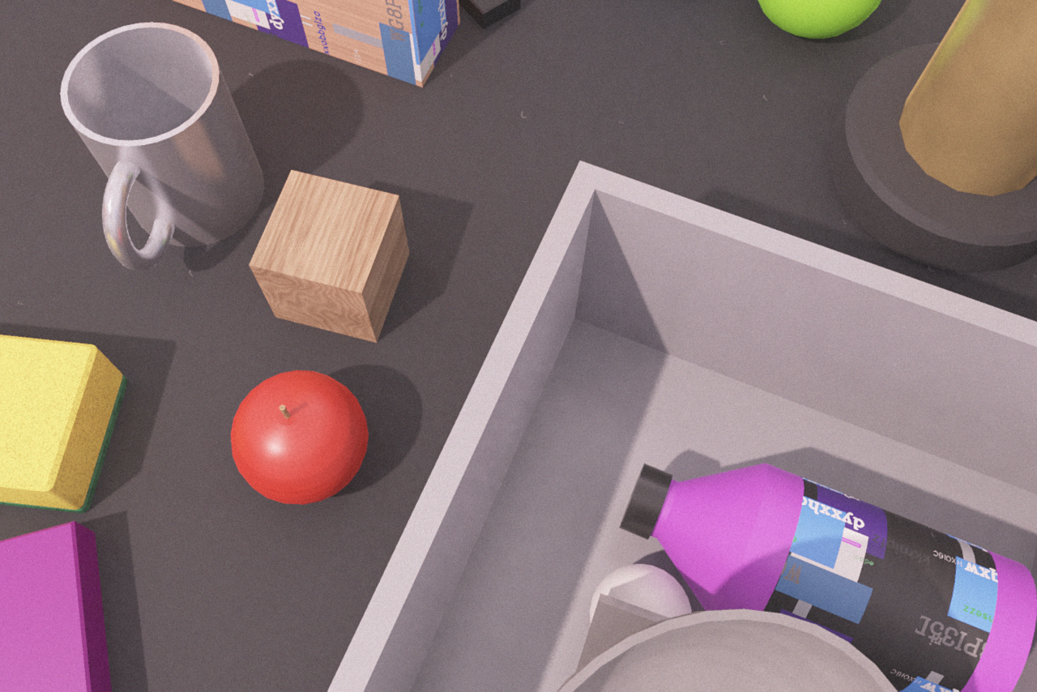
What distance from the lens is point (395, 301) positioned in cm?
47.9

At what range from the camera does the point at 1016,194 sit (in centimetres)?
47.0

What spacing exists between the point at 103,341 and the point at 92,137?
10.8cm

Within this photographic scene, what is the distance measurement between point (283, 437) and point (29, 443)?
0.114 meters

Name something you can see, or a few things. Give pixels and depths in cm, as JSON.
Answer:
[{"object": "cube", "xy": [332, 255], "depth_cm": 42.7}]

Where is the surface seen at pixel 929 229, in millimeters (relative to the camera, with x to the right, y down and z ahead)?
(206, -58, 464)

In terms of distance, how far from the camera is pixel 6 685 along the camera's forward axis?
0.377 m

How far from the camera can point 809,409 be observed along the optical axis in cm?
45.4

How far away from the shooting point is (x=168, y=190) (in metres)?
0.443

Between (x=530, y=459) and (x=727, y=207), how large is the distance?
18.1 cm

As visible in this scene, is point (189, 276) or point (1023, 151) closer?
point (1023, 151)

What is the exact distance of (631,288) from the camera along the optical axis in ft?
1.388

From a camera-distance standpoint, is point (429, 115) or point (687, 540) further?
point (429, 115)

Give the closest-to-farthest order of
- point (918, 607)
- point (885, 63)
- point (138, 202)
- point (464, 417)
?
point (464, 417), point (918, 607), point (138, 202), point (885, 63)

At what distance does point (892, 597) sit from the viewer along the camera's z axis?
0.351m

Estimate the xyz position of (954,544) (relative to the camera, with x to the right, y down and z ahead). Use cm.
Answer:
(17.4, 7.9, 36.9)

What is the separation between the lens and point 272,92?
53.3 centimetres

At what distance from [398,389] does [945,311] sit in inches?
9.81
